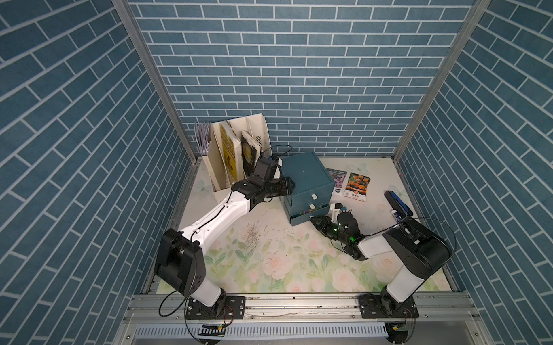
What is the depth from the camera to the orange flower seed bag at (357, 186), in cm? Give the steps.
Opposite edges: (346, 183), (368, 190)
Real span: about 11.4 cm
Span in pixels = sqrt((368 - 346)^2 + (190 - 183)^2) = 23 px
Focal length: about 210 px
Depth = focal length * real span / span in pixels = 210 * 11.4 / 23 = 104.1 cm
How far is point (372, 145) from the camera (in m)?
1.22
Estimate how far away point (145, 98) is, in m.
0.85
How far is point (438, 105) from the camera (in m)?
0.94
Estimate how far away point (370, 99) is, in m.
1.00
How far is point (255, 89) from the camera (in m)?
0.95
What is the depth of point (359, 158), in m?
1.26
